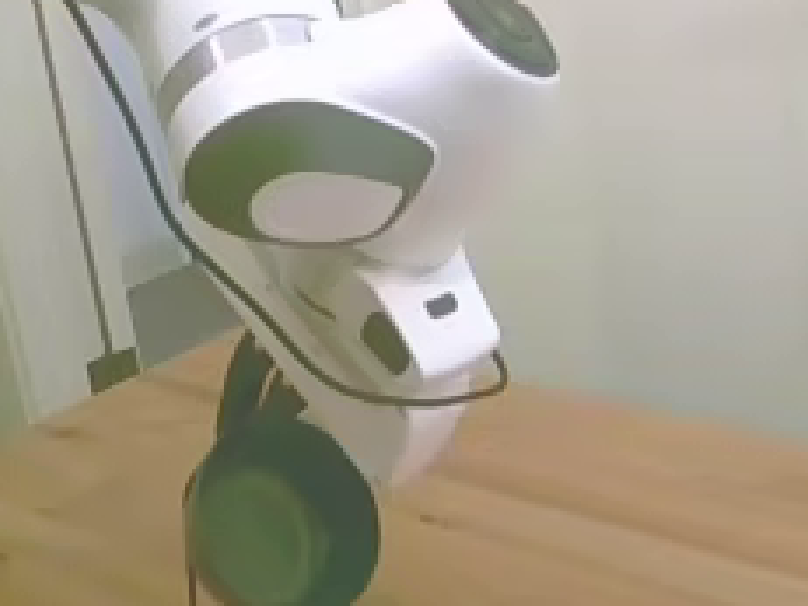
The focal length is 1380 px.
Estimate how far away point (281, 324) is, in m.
0.751
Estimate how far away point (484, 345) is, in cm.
70.3
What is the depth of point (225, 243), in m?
0.768
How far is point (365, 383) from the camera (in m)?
0.721
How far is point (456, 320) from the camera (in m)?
0.697
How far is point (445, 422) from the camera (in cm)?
71.1
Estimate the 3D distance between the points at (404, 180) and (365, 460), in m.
0.197
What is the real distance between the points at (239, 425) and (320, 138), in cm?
29.2
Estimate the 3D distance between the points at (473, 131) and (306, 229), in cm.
8.6
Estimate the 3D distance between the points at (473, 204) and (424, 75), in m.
0.084
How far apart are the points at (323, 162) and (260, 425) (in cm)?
27.1
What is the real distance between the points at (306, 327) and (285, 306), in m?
0.018
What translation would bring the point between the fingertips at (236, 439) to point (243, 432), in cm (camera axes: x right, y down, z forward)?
0.8, -0.9, -2.4
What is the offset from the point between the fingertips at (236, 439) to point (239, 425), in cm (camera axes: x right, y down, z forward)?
0.6, -1.3, -2.4
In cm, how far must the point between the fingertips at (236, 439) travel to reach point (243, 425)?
3.0
